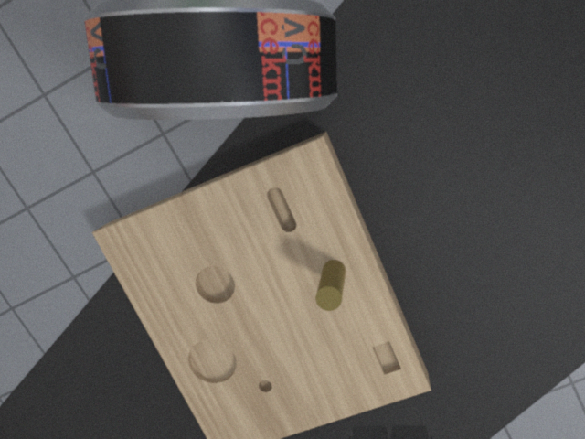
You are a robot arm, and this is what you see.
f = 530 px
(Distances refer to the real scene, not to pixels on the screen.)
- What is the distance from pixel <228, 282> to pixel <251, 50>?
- ~0.128 metres
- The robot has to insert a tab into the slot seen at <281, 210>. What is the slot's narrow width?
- ~0.007 metres
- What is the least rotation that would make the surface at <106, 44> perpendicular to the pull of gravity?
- ~33°
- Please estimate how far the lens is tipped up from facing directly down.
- ~18°
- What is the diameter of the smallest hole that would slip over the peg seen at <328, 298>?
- ~0.011 metres
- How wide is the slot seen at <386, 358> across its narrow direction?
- ~0.009 metres
